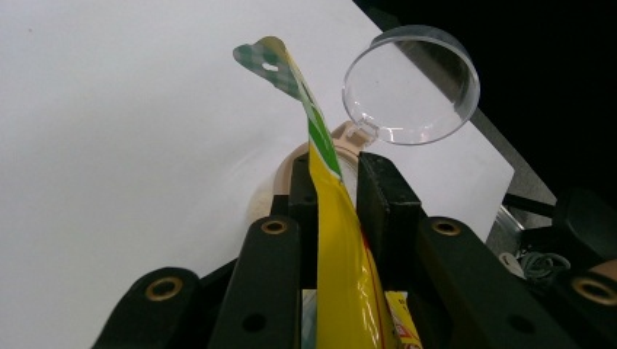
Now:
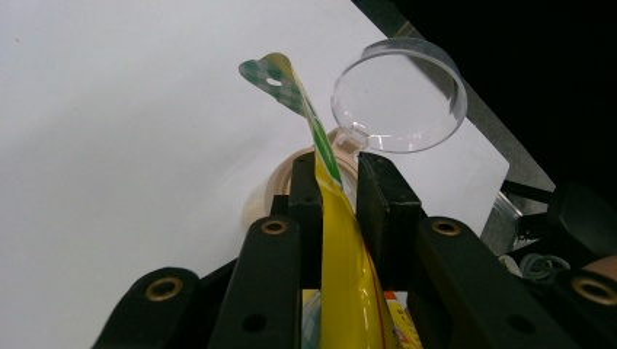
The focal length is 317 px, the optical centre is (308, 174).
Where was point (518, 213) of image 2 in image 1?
[520, 226]
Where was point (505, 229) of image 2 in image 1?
[507, 242]
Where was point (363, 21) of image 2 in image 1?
[369, 25]
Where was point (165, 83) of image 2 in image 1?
[174, 77]
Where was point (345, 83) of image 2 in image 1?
[357, 72]
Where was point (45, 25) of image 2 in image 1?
[59, 17]
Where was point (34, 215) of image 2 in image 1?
[38, 202]
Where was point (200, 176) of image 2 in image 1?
[206, 169]
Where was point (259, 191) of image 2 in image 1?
[266, 186]
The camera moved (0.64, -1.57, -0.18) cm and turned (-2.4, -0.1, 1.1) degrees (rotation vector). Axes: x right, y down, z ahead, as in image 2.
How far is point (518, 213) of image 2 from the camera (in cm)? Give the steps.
Match in image 1: (520, 226)
Lens distortion: small
With the camera's turn undone = (520, 226) rotated by (2.4, 0.1, -1.1) degrees = (520, 208)
Shift in y = 208 - 213 = -5 px, too small to triangulate
Depth by eye ~ 137.0 cm
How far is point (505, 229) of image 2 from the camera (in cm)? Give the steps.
Match in image 1: (507, 242)
Lens distortion: small
With the camera's turn undone = (507, 242) rotated by (2.4, 0.1, -1.1) degrees = (507, 224)
Shift in y = 224 - 229 = -5 px, too small to triangulate
Depth by eye ~ 132.6 cm
